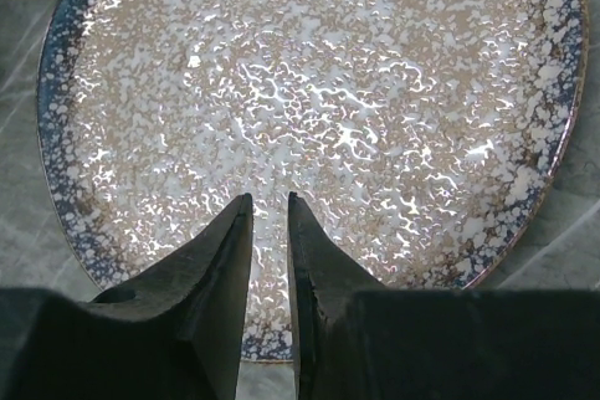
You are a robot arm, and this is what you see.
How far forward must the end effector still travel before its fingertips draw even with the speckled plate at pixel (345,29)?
approx. 11.1 centimetres
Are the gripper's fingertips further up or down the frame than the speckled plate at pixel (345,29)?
down
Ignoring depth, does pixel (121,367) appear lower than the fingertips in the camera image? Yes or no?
yes
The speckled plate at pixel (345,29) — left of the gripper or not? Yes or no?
no
